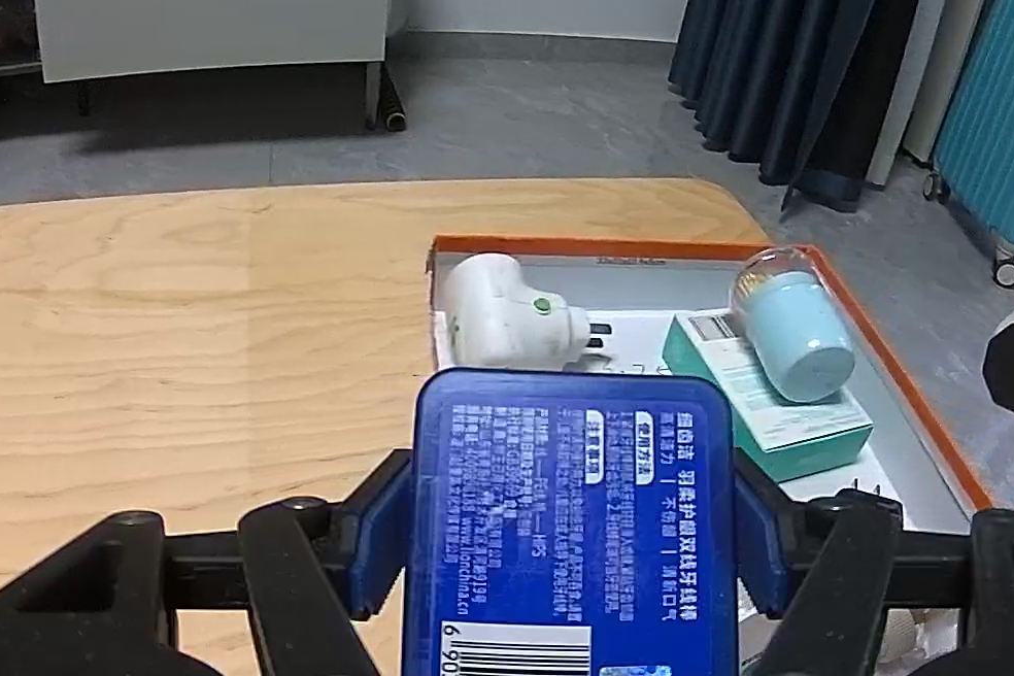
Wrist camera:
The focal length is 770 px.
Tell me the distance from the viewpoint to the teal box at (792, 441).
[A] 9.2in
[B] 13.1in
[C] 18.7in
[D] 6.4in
B
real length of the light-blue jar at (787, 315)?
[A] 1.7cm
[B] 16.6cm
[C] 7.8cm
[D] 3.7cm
C
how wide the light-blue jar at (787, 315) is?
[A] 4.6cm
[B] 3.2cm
A
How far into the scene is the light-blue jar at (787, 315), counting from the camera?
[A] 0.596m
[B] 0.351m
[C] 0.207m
B
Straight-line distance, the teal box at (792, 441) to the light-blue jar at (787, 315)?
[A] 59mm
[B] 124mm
A
